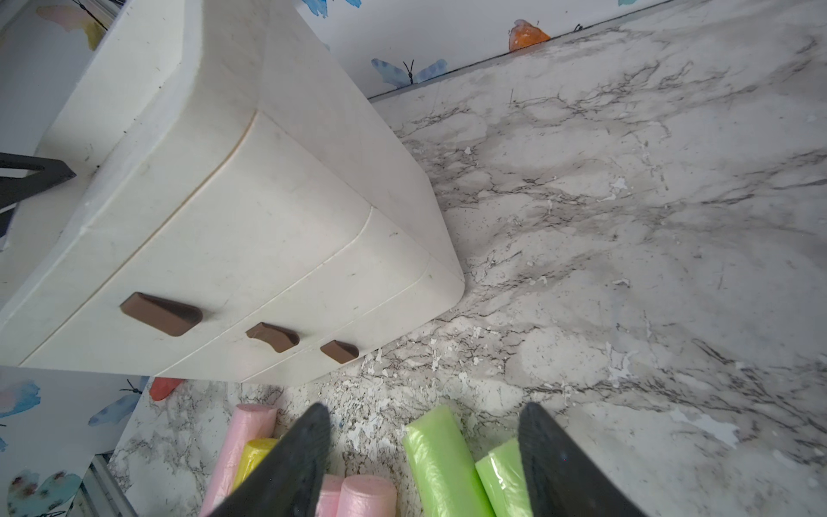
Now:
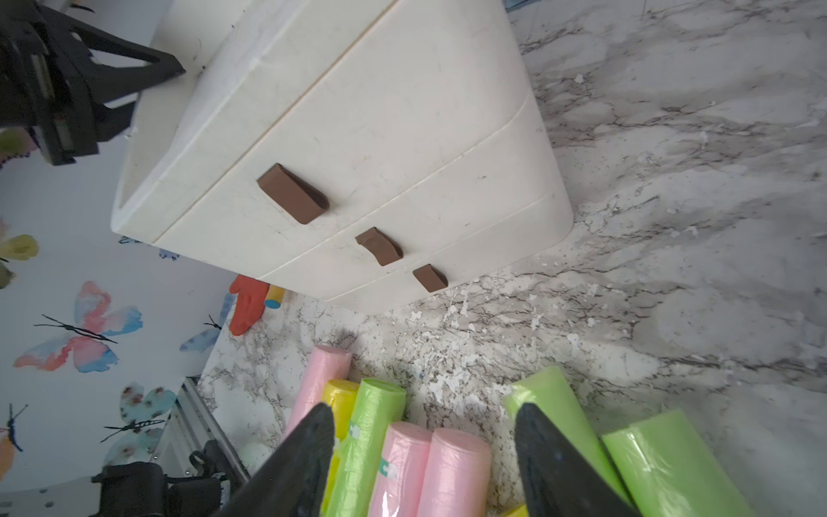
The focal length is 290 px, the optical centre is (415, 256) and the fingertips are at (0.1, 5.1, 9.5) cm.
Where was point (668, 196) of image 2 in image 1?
[527, 251]
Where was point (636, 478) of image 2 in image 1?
[495, 498]
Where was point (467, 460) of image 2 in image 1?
[370, 505]
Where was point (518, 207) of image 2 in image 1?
[399, 289]
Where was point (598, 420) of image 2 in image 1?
[481, 448]
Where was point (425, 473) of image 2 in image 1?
out of view
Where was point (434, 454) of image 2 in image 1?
[341, 504]
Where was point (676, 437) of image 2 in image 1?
[519, 458]
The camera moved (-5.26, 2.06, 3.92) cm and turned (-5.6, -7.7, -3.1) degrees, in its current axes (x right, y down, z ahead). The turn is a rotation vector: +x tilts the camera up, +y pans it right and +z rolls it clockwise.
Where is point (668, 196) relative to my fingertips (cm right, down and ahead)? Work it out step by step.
Match in image 1: (527, 251)
Lens distortion: small
With the camera's turn undone = (527, 251) rotated by (5.6, 7.7, 3.1) degrees = (576, 229)
Disparity in x = 576 - 668 = -92 px
Pixels from centre = 576 - 415 = 161 px
Depth = (focal length · move right - pixels from centre · move ahead) / disparity = (290 · (-5.26) - 161 · 3.92) / (-92) = (-1525.4 - 631.12) / (-92) = -2156.52 / (-92) = 23.4 cm
Right of the camera ≈ 20.4 cm
Down from the camera ≈ -4.6 cm
Offset = (right, down, depth) - fingertips = (20.4, -4.6, 23.4) - (0.1, 5.1, 9.5) = (20.3, -9.7, 13.9) cm
If I closed now, would that point be between the fingertips? no
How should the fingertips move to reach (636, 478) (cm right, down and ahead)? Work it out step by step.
Match in image 1: (495, 498)
Lens distortion: small
With the camera's turn undone = (495, 498) rotated by (5.6, 7.7, 3.1) degrees = (519, 467)
Disparity in x = 519 - 636 = -117 px
Pixels from centre = 519 - 415 = 104 px
Depth = (focal length · move right - pixels from centre · move ahead) / disparity = (290 · (-5.26) - 104 · 3.92) / (-117) = (-1525.4 - 407.68) / (-117) = -1933.08 / (-117) = 16.5 cm
Right of the camera ≈ 12.6 cm
Down from the camera ≈ 11.7 cm
Offset = (right, down, depth) - fingertips = (12.6, 11.7, 16.5) - (0.1, 5.1, 9.5) = (12.5, 6.6, 7.0) cm
If I closed now, would that point be between the fingertips? no
